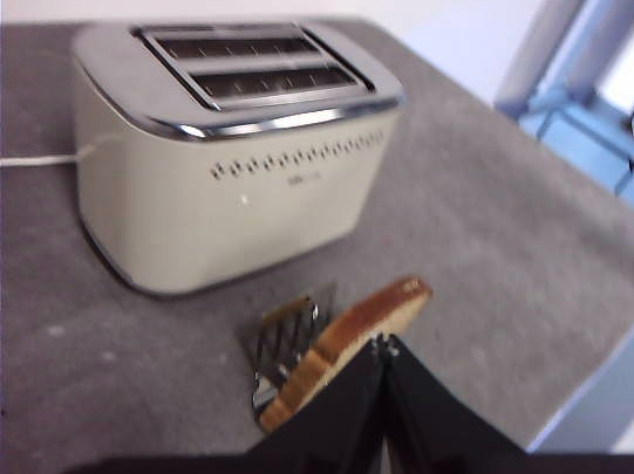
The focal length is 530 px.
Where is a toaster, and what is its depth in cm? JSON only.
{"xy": [232, 139], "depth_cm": 35.4}
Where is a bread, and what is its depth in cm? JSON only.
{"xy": [392, 308], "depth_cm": 32.5}
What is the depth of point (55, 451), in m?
0.346
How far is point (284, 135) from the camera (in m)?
0.382
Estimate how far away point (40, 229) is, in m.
0.465
